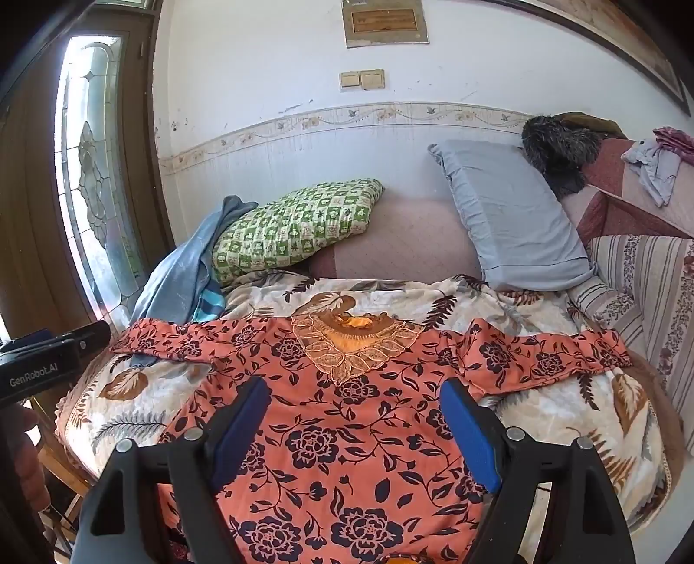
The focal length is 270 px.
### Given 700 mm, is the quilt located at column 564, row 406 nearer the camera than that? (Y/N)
Y

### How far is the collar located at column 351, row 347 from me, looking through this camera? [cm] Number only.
52.9

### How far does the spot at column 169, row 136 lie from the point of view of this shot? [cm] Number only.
94.5

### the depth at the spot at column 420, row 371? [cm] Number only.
44.3

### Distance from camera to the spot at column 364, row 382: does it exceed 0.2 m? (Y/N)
Y

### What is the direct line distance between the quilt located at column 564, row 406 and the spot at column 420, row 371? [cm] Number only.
26.8

